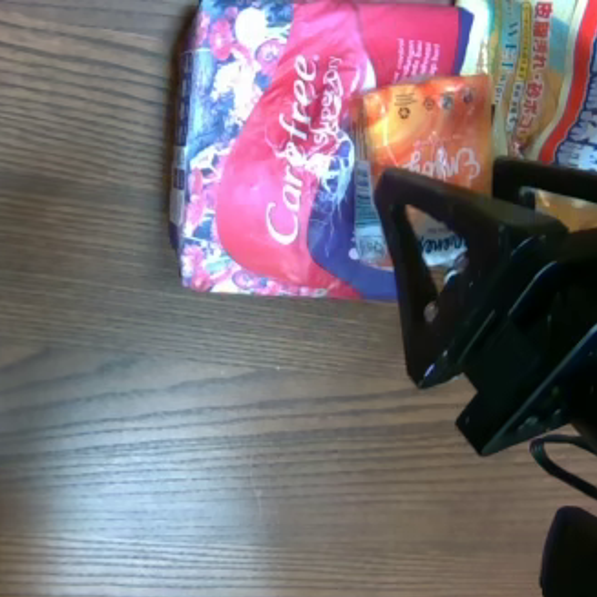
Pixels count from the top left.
Still short of the small orange packet located at [422, 119] after the jaws advance 0.1 meters straight ahead?
yes
To have my jaws aim straight at the small orange packet located at [422, 119], which way in my camera view: up or down?
Needs to go up.
Does the small orange packet located at [422, 119] lie on the left-hand or right-hand side of the gripper?
Confirmed: right.
